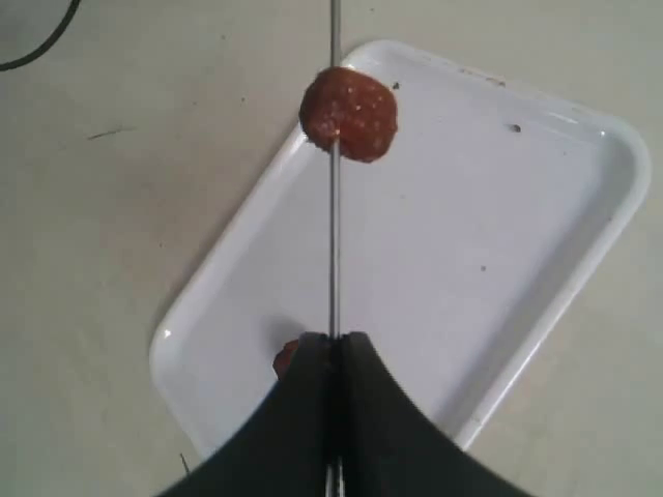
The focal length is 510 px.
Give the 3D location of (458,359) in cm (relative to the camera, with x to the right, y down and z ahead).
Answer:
(6.0, 6.2, 24.1)

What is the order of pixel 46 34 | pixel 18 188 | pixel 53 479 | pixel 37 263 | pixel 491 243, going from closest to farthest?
pixel 491 243
pixel 53 479
pixel 37 263
pixel 18 188
pixel 46 34

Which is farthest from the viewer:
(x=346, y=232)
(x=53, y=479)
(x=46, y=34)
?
(x=46, y=34)

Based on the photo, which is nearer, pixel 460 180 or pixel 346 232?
pixel 460 180

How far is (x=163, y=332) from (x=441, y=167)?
204mm

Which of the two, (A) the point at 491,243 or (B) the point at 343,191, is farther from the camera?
(B) the point at 343,191

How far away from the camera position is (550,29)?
273 millimetres

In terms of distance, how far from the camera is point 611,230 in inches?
8.64

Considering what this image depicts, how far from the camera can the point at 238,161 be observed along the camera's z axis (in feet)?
1.19

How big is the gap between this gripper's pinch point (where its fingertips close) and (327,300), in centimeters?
16.7

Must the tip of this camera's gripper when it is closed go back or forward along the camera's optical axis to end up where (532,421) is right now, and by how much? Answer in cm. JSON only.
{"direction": "forward", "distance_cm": 9.9}

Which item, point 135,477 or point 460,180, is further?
point 135,477

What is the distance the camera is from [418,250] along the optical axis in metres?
0.27

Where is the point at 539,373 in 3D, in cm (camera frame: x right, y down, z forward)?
(9.1, 6.3, 22.4)

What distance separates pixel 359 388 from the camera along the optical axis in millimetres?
89

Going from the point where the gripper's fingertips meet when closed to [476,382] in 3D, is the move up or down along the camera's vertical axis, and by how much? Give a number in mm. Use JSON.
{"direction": "down", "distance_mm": 36}

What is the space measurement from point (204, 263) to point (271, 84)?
138 millimetres

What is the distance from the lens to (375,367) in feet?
0.32

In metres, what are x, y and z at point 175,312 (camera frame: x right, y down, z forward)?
(-0.100, 0.055, 0.333)

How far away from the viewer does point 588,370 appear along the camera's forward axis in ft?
0.70

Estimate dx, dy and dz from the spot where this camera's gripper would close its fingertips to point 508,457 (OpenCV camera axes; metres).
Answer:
(0.074, 0.064, 0.099)

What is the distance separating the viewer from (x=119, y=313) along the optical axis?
14.71 inches

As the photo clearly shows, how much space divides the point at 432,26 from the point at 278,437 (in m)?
0.29

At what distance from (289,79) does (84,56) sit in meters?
0.28

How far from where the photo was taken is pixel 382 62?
1.049 feet

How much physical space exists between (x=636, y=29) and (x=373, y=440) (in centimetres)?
26.0

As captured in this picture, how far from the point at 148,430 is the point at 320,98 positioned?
11.24 inches
